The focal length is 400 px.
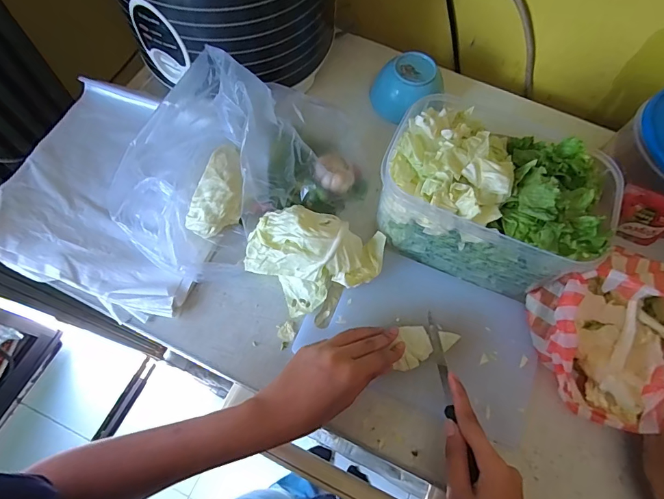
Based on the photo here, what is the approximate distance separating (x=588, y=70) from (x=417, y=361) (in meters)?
0.482

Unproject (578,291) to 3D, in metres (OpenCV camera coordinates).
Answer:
(0.232, 0.040, 0.377)

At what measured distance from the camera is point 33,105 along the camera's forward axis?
1.912 ft

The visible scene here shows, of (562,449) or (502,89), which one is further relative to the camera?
(502,89)

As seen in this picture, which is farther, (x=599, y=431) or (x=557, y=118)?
(x=557, y=118)

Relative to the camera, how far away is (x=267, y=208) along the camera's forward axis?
449 millimetres

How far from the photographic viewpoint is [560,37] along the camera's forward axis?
553mm

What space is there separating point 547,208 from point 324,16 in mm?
330

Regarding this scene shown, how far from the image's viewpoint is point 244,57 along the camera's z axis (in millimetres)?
436

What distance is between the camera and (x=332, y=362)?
13.76 inches

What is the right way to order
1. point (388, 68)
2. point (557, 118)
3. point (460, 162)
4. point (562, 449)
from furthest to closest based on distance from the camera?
point (557, 118), point (388, 68), point (562, 449), point (460, 162)

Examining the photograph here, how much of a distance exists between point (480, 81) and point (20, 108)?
684 mm

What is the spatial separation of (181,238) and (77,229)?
12.8 cm

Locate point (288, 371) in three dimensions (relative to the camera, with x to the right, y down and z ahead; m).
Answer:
(-0.039, 0.109, 0.361)

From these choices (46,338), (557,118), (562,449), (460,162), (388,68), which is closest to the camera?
(460,162)

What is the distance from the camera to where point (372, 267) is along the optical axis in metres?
0.439

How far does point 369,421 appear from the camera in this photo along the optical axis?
1.315 ft

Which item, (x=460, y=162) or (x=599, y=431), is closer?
(x=460, y=162)

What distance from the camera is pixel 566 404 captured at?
0.396 metres

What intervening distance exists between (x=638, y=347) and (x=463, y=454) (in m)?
0.204

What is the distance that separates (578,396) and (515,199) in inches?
8.39

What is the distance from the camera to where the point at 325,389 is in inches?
13.64

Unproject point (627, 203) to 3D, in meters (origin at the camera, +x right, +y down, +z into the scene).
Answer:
(0.327, -0.051, 0.444)
